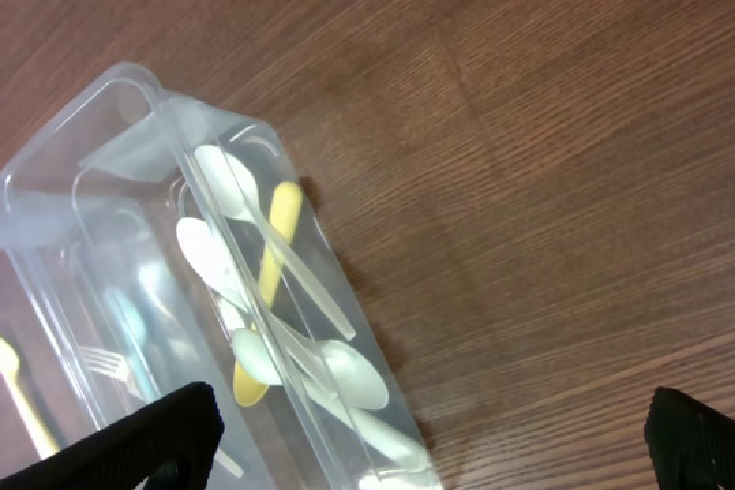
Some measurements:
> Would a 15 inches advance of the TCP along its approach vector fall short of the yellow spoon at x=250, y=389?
no
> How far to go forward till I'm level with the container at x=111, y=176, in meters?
Roughly 0.212 meters ahead of the tips.
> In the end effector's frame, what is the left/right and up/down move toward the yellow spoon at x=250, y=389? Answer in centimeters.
In the gripper frame, pointing the fingers straight at the yellow spoon at x=250, y=389 calls for a shift of 12.8 centimeters to the left and 14.8 centimeters down.
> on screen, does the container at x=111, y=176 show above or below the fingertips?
The container at x=111, y=176 appears above the fingertips in the image.
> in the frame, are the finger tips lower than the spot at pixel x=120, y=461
No.
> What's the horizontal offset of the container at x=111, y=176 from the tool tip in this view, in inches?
For the container at x=111, y=176: 8.5 inches to the left.
